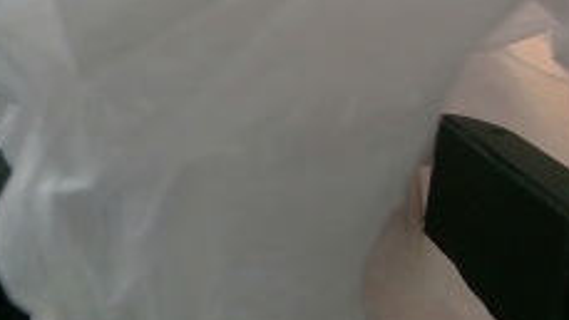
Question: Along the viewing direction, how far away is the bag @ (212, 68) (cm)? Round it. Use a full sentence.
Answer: The distance between the camera and the bag @ (212, 68) comes out to 8 cm.

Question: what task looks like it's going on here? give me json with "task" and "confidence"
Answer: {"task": "possibly handling or reaching around a white plastic bag or sheet", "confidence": "low"}

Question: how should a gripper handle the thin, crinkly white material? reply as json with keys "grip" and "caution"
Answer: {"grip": "pinch a loose fold gently", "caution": "it looks thin and flimsy, so avoid yanking it or snagging it on hard edges"}

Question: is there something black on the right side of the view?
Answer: yes, a dark blocky shape

